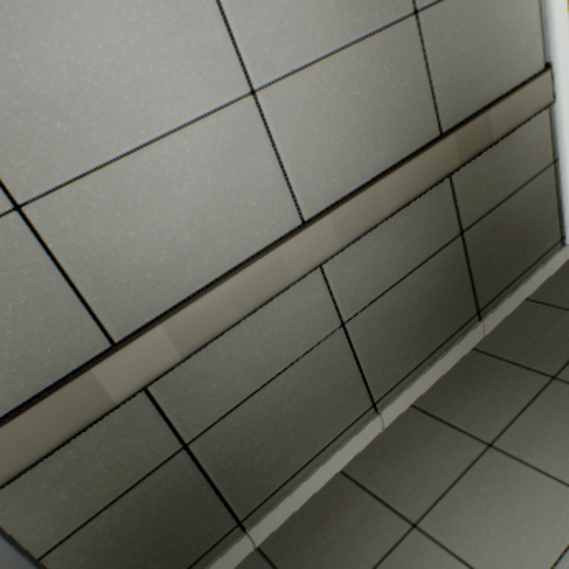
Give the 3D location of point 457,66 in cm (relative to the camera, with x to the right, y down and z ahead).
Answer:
(76, -93, 233)

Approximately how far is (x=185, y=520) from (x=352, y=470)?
785 millimetres

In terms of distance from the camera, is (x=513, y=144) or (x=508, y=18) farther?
(x=513, y=144)

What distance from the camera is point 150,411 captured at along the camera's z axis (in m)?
1.85

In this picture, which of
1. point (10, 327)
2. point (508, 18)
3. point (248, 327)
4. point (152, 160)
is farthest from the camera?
point (508, 18)

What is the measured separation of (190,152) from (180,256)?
1.09 feet

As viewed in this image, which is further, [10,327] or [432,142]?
[432,142]

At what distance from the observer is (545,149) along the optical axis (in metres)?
2.80

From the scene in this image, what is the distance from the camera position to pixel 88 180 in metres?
1.62

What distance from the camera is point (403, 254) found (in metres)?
2.38

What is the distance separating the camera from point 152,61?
1655 mm

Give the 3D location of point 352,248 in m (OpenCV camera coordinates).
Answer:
(0.29, -0.14, 2.20)

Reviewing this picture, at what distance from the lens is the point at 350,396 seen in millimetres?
2373

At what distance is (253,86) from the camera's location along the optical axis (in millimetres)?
1838

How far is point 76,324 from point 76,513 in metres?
0.66

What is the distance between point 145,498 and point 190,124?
1305mm

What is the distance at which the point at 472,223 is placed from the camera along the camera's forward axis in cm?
260

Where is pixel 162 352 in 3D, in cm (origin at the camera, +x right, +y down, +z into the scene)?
(-40, 23, 178)

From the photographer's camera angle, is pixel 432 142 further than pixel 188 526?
Yes

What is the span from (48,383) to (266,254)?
81 cm

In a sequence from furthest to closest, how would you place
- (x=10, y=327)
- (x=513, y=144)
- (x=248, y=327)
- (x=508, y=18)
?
1. (x=513, y=144)
2. (x=508, y=18)
3. (x=248, y=327)
4. (x=10, y=327)

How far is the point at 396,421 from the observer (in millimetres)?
2530

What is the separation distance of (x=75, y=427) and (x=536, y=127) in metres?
2.56
